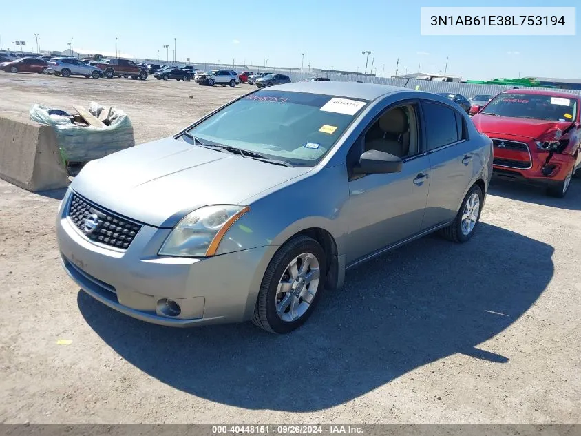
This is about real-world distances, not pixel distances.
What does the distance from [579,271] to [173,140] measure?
4.47 metres

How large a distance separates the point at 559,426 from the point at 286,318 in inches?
71.1

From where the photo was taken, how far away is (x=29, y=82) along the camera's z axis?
29.3 m

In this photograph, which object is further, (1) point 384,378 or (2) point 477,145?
(2) point 477,145

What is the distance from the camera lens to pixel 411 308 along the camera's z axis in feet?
13.5

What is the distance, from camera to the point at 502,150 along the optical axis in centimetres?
832

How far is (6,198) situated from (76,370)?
4.03 meters

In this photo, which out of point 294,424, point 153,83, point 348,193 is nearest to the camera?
point 294,424

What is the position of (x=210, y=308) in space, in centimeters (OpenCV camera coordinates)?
(-50, 57, 302)

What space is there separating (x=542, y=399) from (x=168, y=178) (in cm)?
284

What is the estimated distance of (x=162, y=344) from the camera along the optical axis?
3.29m

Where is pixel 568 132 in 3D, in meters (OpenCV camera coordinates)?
(4.74, -1.46, 8.23)

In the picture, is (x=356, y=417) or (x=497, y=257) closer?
(x=356, y=417)

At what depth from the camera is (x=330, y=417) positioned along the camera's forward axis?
108 inches

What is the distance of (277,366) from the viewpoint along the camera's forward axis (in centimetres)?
315

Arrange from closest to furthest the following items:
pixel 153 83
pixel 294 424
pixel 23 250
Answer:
1. pixel 294 424
2. pixel 23 250
3. pixel 153 83

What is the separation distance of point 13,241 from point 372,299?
3534mm

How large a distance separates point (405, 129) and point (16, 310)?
11.8ft

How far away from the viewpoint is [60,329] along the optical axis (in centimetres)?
335

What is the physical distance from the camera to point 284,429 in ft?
8.61

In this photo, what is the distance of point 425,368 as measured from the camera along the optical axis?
3.27 meters

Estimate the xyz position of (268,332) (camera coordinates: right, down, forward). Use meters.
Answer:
(-0.16, 0.83, 3.50)

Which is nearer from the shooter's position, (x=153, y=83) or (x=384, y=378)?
(x=384, y=378)
